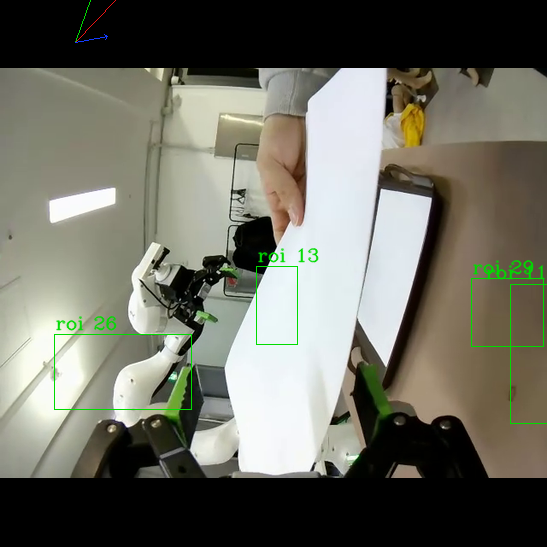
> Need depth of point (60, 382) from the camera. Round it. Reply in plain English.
The distance from the camera to point (60, 382) comes out to 2.1 m.
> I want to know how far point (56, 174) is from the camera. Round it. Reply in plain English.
Point (56, 174) has a depth from the camera of 1.9 m.
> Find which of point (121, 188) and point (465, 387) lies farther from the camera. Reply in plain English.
Of point (121, 188) and point (465, 387), the one sitting further away is point (121, 188).
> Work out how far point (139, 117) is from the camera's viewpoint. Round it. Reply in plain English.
Along the camera's viewing axis, point (139, 117) is 3.1 m out.
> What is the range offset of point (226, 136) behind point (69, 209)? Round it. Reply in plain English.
Measured from the camera, point (226, 136) sits behind point (69, 209) by 1.5 m.
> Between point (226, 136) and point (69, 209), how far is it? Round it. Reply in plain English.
From point (69, 209) to point (226, 136) it is 2.2 m.
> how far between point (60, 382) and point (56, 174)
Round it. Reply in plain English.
Measured point to point, point (60, 382) and point (56, 174) are 1.7 m apart.
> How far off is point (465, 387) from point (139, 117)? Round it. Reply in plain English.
The 3D distance between point (139, 117) and point (465, 387) comes to 3.9 m.
